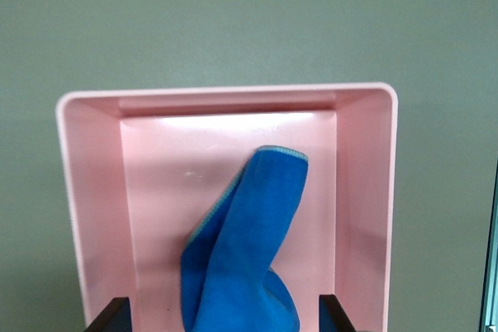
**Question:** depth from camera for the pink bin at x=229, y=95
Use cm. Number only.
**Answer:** 23.6

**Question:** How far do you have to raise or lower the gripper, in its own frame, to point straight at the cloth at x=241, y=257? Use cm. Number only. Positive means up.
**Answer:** -2.2

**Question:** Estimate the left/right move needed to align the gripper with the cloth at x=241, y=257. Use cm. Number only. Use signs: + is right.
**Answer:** +0.7

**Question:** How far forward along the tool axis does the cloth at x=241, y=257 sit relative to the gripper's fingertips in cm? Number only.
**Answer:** 12.7

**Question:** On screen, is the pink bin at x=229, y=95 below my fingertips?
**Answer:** no

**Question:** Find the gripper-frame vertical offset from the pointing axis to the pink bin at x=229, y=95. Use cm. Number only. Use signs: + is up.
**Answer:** +11.6

